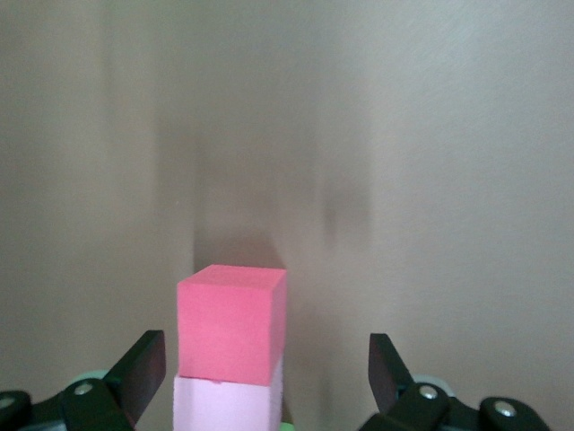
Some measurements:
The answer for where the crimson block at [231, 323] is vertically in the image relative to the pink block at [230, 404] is up.
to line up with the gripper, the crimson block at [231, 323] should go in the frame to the right.
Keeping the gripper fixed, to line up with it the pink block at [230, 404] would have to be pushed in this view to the right.
